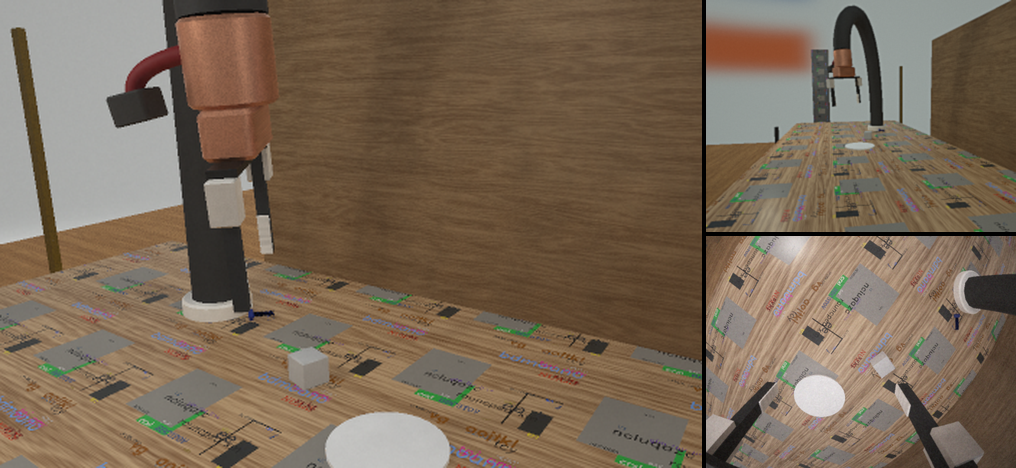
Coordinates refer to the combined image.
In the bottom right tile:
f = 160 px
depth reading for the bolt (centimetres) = 26
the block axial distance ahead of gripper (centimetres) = 11
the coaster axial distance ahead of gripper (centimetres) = 14
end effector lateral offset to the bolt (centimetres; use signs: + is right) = +23
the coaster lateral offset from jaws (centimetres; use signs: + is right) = -4
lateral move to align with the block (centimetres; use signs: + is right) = +7
